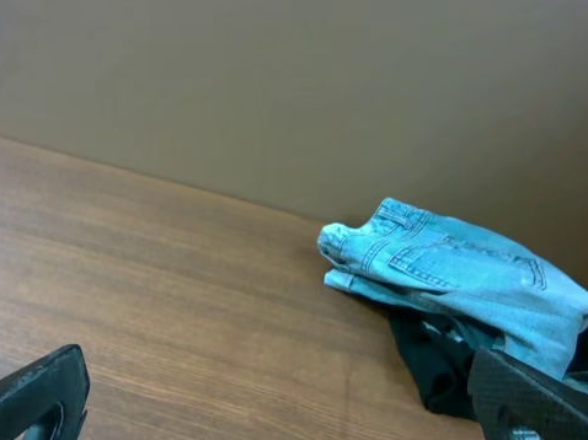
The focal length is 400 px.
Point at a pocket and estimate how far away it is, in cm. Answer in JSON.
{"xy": [454, 264], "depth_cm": 40.0}
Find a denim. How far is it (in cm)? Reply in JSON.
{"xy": [421, 262], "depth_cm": 40.8}
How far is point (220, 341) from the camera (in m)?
0.36
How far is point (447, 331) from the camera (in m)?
0.37
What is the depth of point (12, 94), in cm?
59.3
